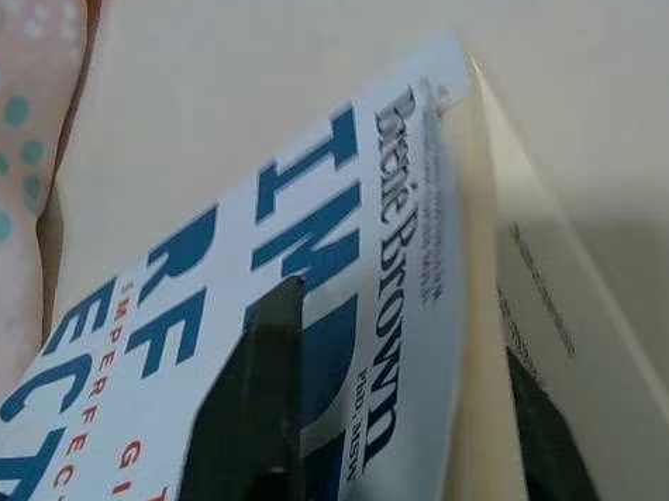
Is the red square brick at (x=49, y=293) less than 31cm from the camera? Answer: not found
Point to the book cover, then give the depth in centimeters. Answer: (x=320, y=234), 14.0cm
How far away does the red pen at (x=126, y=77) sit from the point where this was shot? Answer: not found
